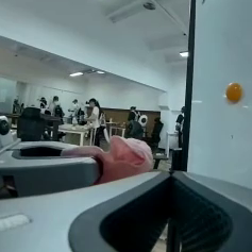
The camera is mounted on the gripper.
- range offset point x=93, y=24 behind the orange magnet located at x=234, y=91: 304 cm
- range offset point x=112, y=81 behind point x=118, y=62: 141 cm
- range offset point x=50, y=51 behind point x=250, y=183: 276 cm
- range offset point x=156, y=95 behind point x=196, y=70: 420 cm
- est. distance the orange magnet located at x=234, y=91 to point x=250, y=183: 16 cm
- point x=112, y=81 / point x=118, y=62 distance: 143 cm
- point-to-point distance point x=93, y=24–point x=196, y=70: 378 cm
